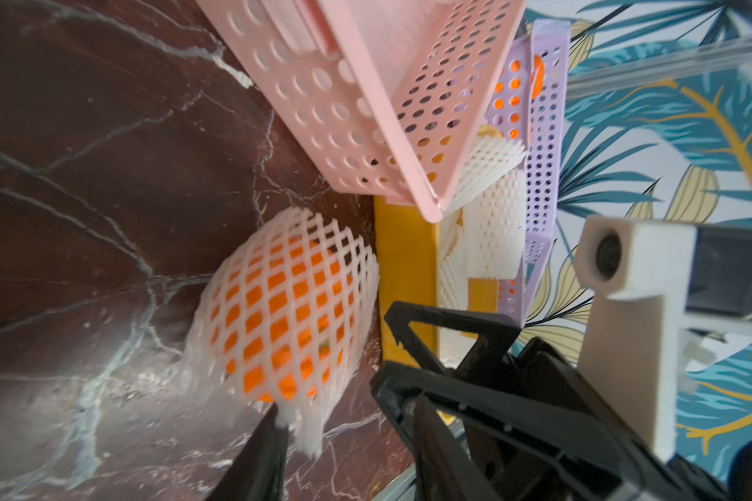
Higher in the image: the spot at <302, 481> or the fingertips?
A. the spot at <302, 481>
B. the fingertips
B. the fingertips
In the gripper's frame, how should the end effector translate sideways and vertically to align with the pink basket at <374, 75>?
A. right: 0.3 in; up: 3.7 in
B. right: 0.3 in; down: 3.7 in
A. right: 0.3 in; up: 3.7 in
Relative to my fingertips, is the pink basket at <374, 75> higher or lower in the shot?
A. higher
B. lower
A. higher
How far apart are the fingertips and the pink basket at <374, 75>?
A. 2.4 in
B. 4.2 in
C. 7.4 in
B. 4.2 in
